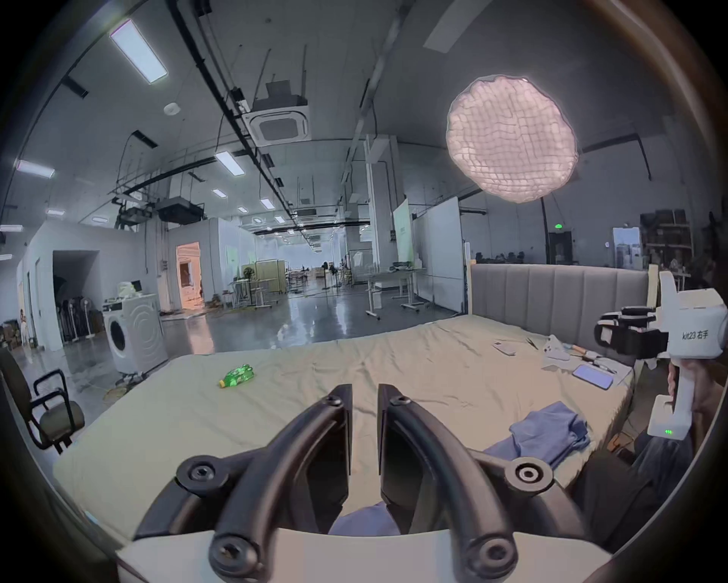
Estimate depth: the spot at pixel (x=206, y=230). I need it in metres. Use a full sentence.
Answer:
The spot at pixel (x=206, y=230) lies at roughly 5.76 m from the camera.
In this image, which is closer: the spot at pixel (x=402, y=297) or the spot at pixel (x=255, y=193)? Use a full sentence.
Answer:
Looking at the spot at pixel (x=402, y=297) and the spot at pixel (x=255, y=193), what sits nearer the lens is the spot at pixel (x=402, y=297).
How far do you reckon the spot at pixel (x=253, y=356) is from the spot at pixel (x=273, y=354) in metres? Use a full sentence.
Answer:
As the crow flies, the spot at pixel (x=253, y=356) to the spot at pixel (x=273, y=354) is 0.11 m.
